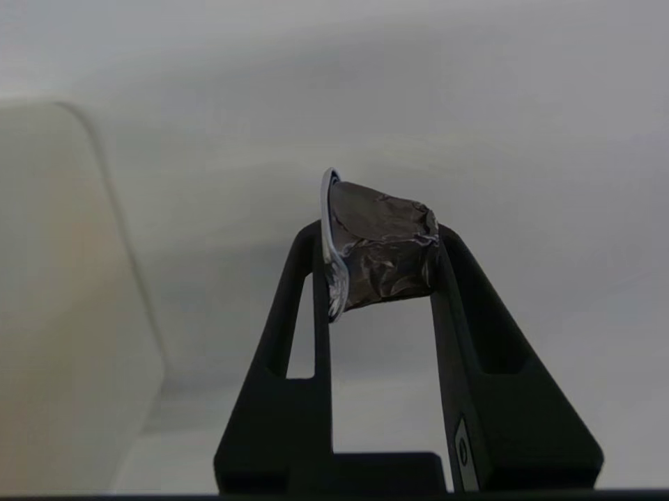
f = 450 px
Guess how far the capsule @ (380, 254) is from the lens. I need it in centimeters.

The capsule @ (380, 254) sits about 10.1 centimeters away.

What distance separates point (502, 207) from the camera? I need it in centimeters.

Depth: 15.2 centimeters.

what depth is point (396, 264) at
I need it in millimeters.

Roughly 102 millimeters.

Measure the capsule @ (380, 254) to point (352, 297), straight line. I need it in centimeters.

Straight line: 1.2 centimeters.

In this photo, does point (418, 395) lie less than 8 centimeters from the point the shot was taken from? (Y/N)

N

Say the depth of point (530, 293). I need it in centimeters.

Maybe 16.4 centimeters.

